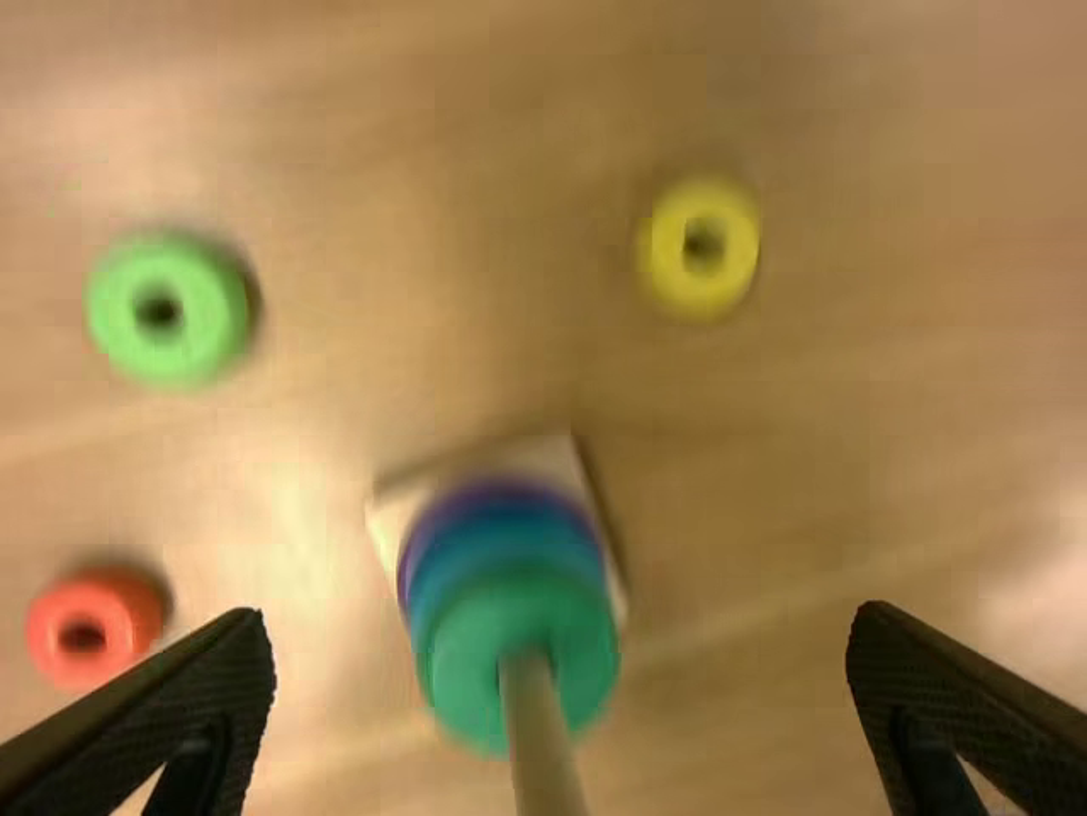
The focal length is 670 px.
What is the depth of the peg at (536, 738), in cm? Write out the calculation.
True size ≈ 1.3 cm
Opposite edges: (510, 745), (566, 730)
Apparent size = sqrt((566 - 510)^2 + (745 - 730)^2) = 58 px
Depth = focal length * true size / apparent size = 670 * 1.3 / 58 = 15.0 cm
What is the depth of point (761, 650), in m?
0.306
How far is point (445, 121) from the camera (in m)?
0.253
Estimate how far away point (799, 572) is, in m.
0.303
